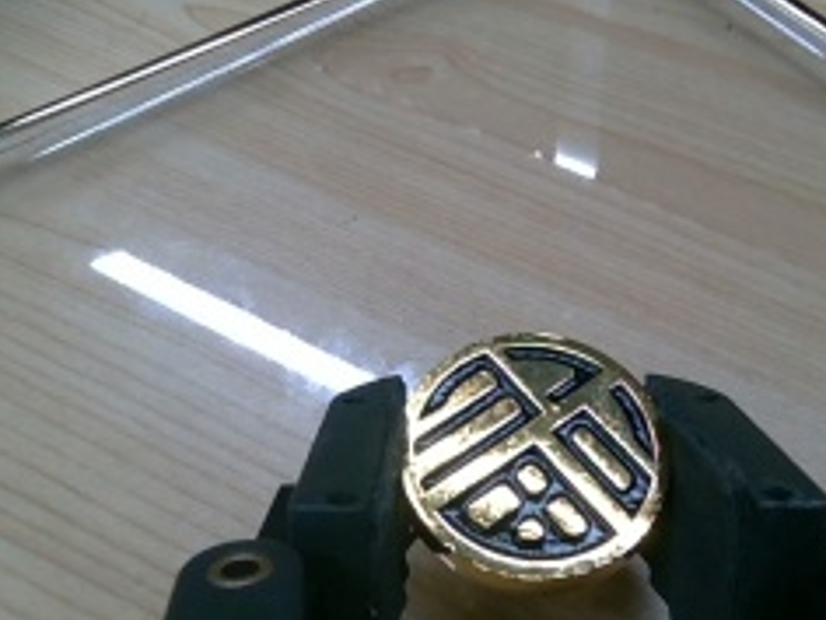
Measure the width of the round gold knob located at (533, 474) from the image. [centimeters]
2.7cm

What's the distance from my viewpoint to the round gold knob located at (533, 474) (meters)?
0.079m

